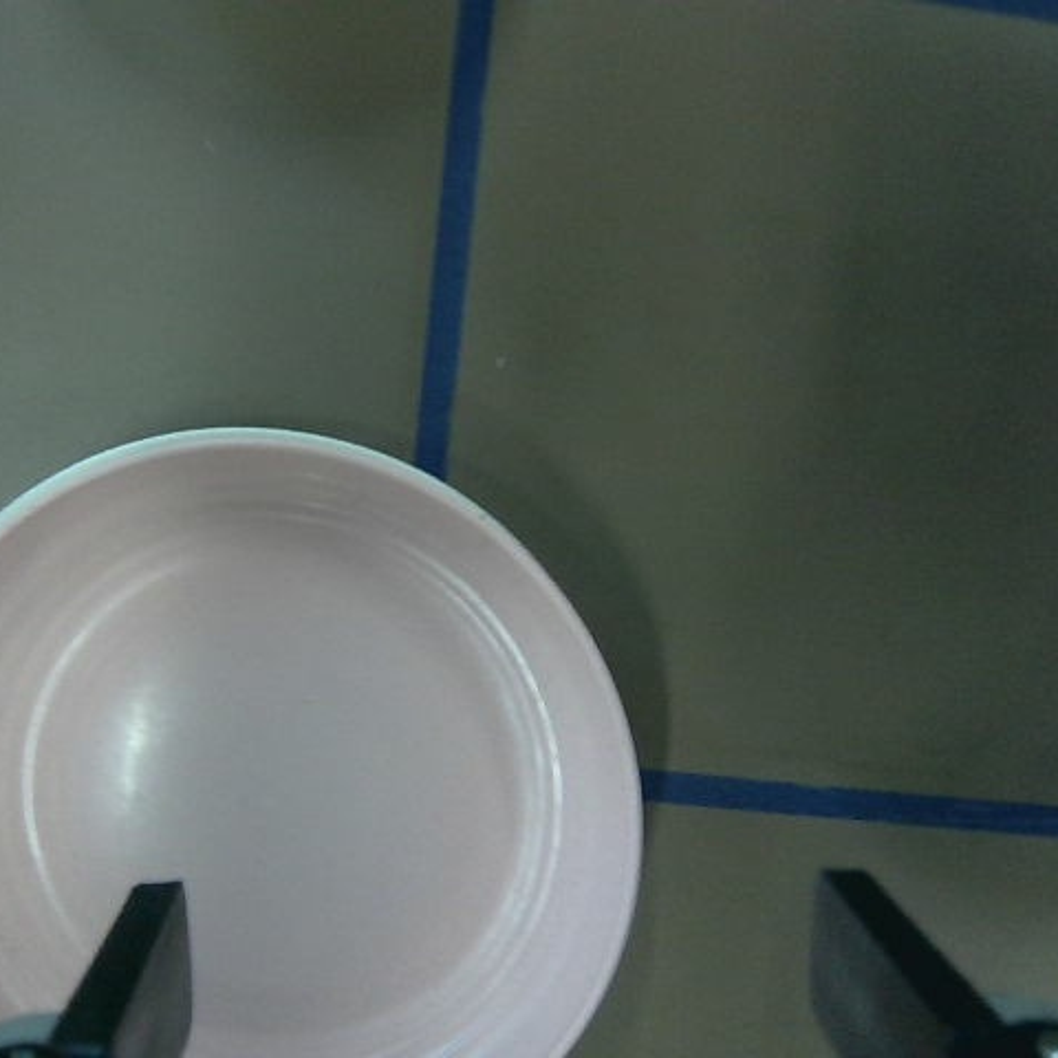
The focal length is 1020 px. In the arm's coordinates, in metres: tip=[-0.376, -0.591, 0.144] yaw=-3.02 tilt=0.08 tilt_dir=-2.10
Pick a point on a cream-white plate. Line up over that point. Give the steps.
Cream-white plate: at (254, 666)
Going straight down, the gripper lands at: (435, 708)
Gap right in the picture ≈ -0.052 m
Gap up in the picture ≈ 0.013 m
Picture right, in the arm's axes = (cos(yaw), sin(yaw)) = (cos(-3.02), sin(-3.02)) = (-0.993, -0.121)
Picture up, in the arm's axes = (-sin(yaw), cos(yaw)) = (0.121, -0.993)
Move = gap right × picture right + gap up × picture up = -0.052 × (-0.993, -0.121) + 0.013 × (0.121, -0.993) = (0.053, -0.007) m
Target = tip + move = (-0.376, -0.591) + (0.053, -0.007) = (-0.323, -0.598) m
Length of the move = √(0.053² + (-0.007)²) = 0.053 m
Lined up before the move (within 0.02 m)? 0.053 ≥ 0.02, so no
